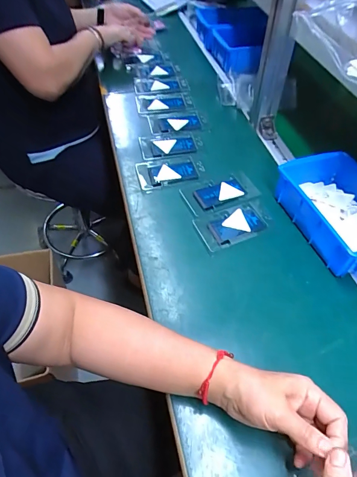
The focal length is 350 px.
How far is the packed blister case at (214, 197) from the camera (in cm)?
61.1
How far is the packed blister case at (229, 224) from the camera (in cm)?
57.5
